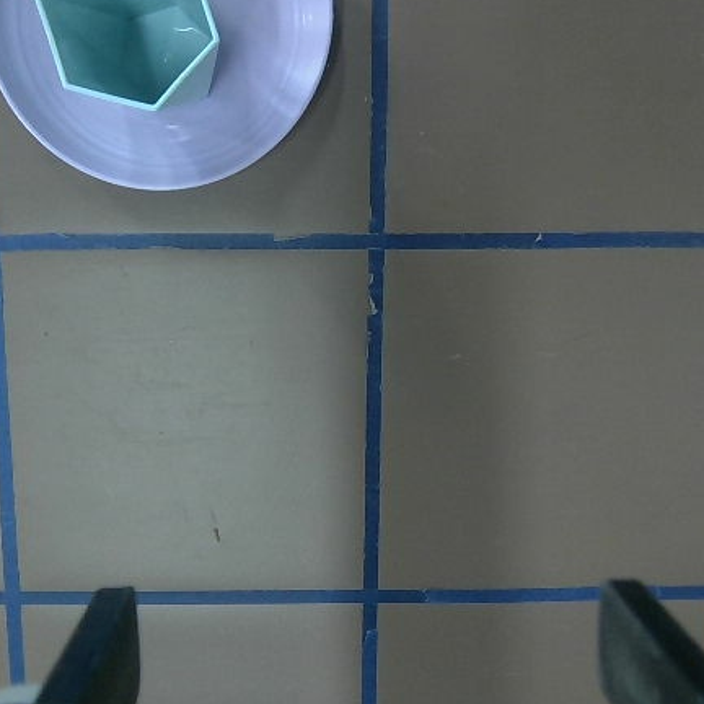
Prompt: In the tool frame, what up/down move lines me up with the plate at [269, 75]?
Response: Up by 0.176 metres.

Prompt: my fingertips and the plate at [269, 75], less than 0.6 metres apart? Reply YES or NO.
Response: YES.

